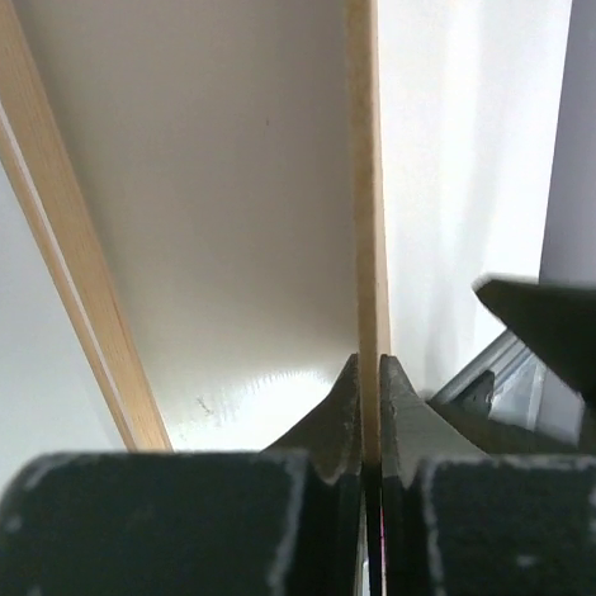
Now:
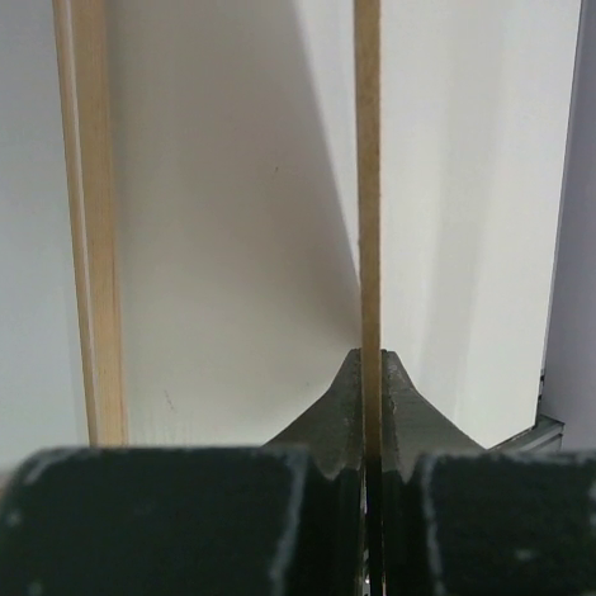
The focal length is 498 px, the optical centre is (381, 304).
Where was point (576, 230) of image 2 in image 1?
[576, 89]
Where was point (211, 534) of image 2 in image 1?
on the gripper
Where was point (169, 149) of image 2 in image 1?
[140, 144]
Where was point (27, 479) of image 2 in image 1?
on the gripper
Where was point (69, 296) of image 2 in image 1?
[76, 354]
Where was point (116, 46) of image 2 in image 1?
[30, 19]
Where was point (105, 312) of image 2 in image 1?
[121, 356]
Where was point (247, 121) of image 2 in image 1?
[225, 75]
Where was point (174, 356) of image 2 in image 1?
[202, 370]
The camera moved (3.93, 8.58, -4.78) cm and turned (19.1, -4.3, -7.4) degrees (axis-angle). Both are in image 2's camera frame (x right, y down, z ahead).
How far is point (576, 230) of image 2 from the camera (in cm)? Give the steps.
Match in image 1: (576, 89)
Lens distortion: small
Corrected for the turn = (576, 89) rotated by (-19.1, 4.3, 7.4) degrees = (619, 290)
Shift in y = 290 - 230 = 60 px
Pixels from centre = 290 - 304 = -14 px
Depth = (focal length * move down - pixels from centre * move ahead) / shift = (498 * 8.58 - (-14) * (-4.78)) / 60 = (4272.84 - 66.92) / 60 = 4205.92 / 60 = 70.1 cm
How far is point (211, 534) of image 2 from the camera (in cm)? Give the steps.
Match in image 1: it moves with the camera, so can't triangulate
Depth by eye ≈ 3.1 cm
